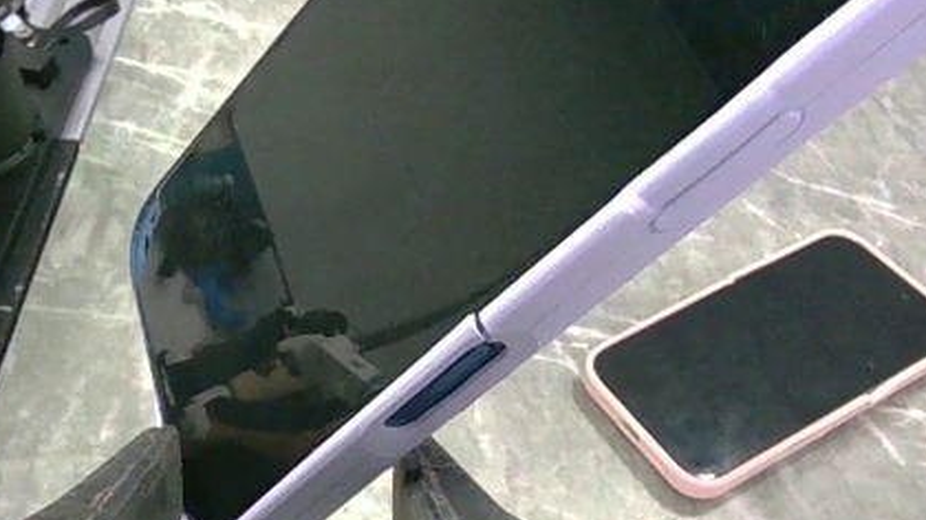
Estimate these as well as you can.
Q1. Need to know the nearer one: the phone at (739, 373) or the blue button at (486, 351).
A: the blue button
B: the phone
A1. A

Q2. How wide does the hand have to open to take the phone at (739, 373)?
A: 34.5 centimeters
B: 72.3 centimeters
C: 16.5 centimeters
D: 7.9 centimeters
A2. D

